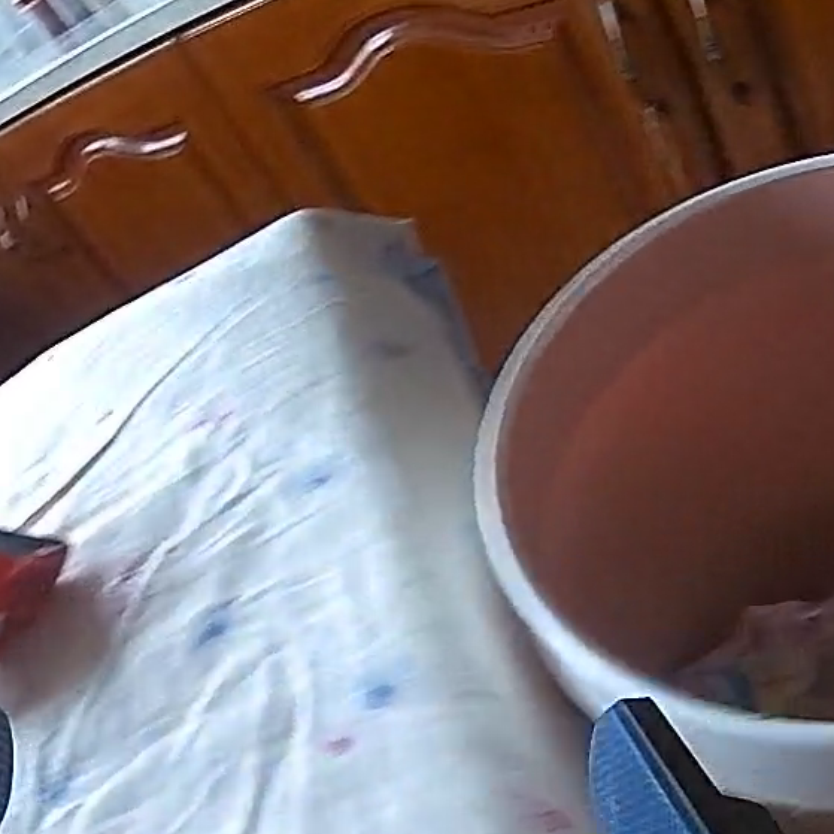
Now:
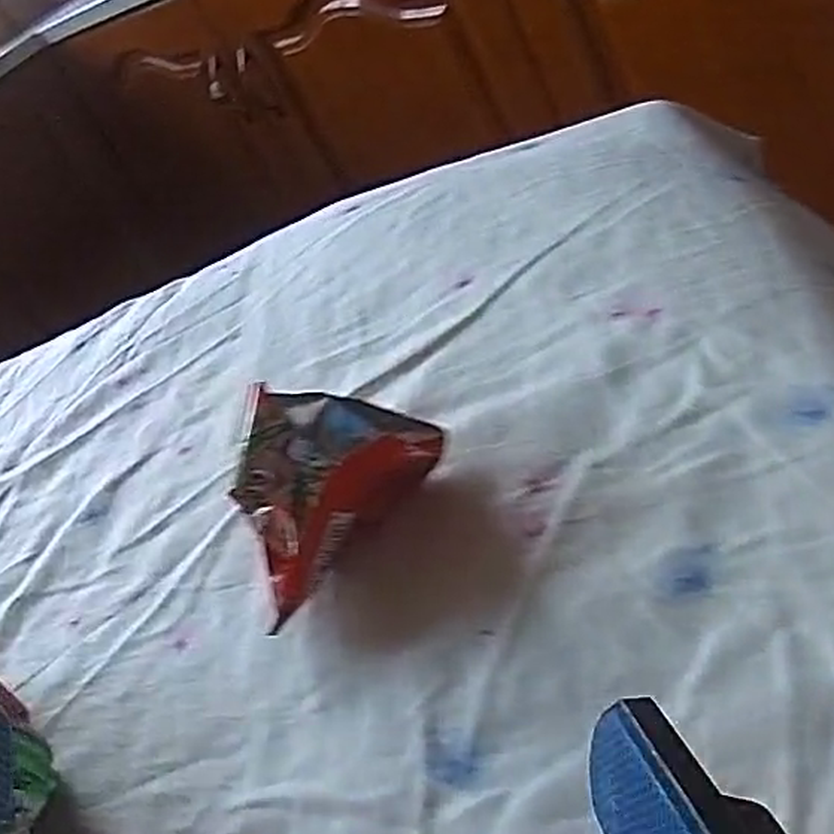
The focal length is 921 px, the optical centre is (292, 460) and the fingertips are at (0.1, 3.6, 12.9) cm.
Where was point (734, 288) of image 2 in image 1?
[284, 385]
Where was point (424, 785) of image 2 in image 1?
[33, 807]
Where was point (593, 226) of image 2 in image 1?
[199, 348]
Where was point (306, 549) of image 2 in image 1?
out of view
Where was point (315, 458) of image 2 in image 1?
out of view
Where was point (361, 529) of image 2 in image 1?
[12, 629]
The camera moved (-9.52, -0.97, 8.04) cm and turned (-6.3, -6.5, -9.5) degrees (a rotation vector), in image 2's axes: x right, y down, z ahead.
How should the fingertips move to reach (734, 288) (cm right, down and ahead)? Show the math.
Match in image 1: (284, 385)
Lens distortion: too large to triangulate
Depth ~ 26.6 cm
Right of the camera ~ 14.1 cm
Down from the camera ~ -5.5 cm
Offset = (right, down, depth) - fingertips = (14.1, -5.5, 26.6) - (0.1, 3.6, 12.9) = (14.0, -9.1, 13.7) cm
Would the fingertips close on that exact spot? no
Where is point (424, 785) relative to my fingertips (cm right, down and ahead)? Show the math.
Match in image 1: (33, 807)
Lens distortion: too large to triangulate
Depth ~ 20.4 cm
Right of the camera ~ 3.1 cm
Down from the camera ~ 7.6 cm
Offset = (right, down, depth) - fingertips = (3.1, 7.6, 20.4) - (0.1, 3.6, 12.9) = (3.0, 4.0, 7.5) cm
Would the fingertips close on that exact spot? no
